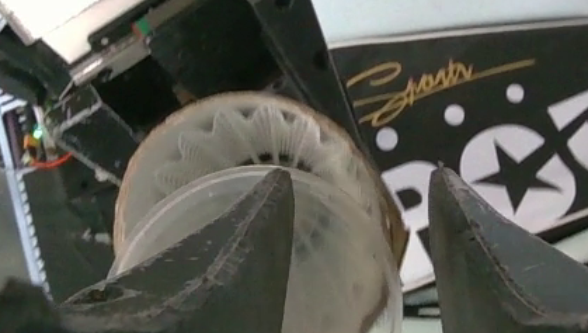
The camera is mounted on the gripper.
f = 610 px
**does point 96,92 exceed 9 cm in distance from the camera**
Yes.

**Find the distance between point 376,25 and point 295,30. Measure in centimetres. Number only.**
38.9

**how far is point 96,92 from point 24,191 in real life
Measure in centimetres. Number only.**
40.1

